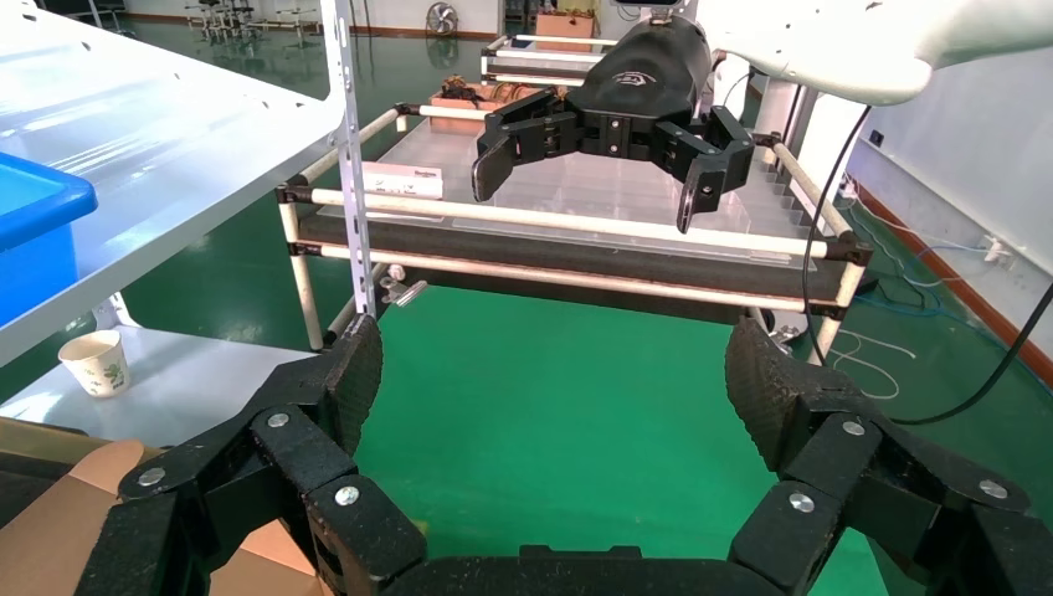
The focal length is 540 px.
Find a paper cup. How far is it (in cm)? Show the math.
Location: (93, 353)
Edge pixels: (86, 334), (101, 396)
Size in pixels = sqrt((101 - 86)^2 + (396 - 334)^2) = 64 px
Actual size: about 9.4 cm
Depth = focal length * actual size / size in pixels = 540 * 9.4 / 64 = 79.3 cm
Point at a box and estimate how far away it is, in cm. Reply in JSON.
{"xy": [45, 198], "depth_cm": 28.3}
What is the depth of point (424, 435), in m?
0.590
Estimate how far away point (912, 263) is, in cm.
270.6
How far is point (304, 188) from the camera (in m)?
1.038
